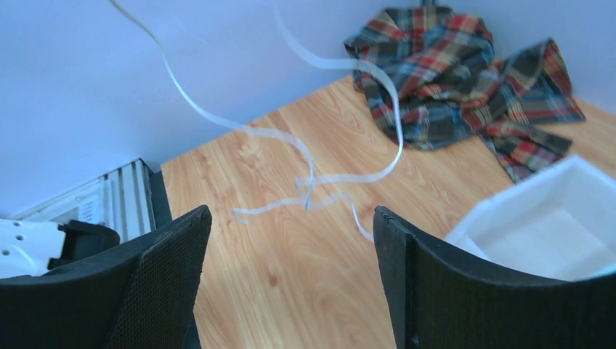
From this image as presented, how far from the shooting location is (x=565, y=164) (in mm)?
368

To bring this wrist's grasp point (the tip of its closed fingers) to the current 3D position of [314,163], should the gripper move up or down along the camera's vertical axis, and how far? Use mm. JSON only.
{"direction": "up", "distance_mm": 35}

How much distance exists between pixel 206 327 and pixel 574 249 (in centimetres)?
47.0

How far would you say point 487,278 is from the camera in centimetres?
6.4

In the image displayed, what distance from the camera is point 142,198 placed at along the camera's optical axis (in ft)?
1.918

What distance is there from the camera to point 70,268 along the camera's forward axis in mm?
75

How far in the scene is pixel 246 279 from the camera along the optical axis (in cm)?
43.9

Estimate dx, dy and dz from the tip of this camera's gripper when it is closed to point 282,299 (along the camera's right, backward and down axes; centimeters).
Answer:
(-2.4, -26.2, 14.7)

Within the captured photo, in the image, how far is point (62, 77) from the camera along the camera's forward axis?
1.670 feet

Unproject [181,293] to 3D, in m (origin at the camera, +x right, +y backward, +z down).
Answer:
(-0.045, -0.113, 0.044)

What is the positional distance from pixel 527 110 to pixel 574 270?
276 mm

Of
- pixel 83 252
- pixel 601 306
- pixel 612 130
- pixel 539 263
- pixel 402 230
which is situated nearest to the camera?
pixel 601 306

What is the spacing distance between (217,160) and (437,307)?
573 mm

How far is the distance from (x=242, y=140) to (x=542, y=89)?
55.2 cm

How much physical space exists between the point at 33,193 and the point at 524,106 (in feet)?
3.030

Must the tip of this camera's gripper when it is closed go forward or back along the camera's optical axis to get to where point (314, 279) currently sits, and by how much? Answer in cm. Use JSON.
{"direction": "forward", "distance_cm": 27.0}

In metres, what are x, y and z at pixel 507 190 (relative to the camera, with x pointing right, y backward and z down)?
(0.235, -0.361, 0.021)

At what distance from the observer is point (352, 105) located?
63.2 cm

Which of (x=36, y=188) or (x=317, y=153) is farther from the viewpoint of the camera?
(x=36, y=188)

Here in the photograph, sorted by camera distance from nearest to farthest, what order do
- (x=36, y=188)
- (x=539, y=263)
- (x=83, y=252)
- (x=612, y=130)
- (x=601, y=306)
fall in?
(x=601, y=306)
(x=83, y=252)
(x=539, y=263)
(x=612, y=130)
(x=36, y=188)

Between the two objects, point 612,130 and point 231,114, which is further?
point 231,114

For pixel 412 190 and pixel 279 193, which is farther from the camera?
pixel 279 193

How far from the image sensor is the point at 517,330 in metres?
0.054

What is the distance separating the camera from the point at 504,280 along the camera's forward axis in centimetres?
6.3

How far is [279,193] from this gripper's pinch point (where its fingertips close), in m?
0.379

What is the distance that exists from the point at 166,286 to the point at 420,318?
0.079m

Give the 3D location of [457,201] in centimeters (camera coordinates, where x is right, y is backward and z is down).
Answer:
(22.0, -44.9, 4.2)
